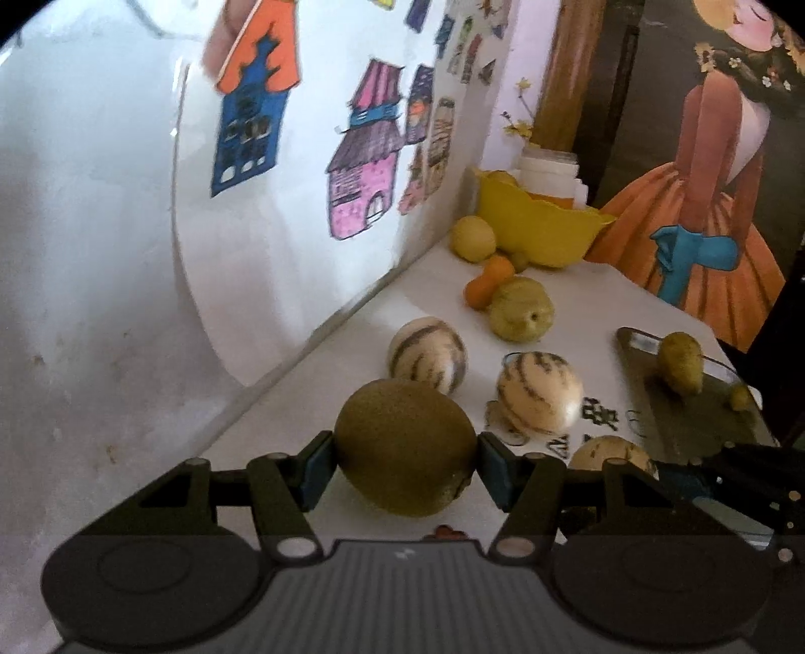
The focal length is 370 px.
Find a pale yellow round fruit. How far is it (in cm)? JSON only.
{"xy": [473, 241], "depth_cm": 42.1}
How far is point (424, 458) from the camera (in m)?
0.129
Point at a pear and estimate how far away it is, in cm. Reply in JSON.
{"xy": [521, 310], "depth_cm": 28.0}
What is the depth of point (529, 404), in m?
0.199
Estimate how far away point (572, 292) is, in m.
0.447
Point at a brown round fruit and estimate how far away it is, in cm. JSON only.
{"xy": [406, 443], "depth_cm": 13.0}
